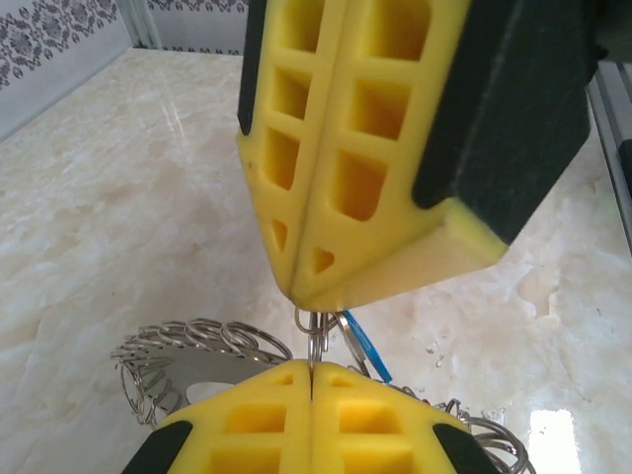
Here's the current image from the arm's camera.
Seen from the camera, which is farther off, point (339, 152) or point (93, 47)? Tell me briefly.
That would be point (93, 47).

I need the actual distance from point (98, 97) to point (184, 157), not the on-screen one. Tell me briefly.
Somewhere around 232 mm.

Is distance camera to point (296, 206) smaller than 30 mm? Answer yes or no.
No

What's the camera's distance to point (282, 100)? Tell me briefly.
Around 74 mm.

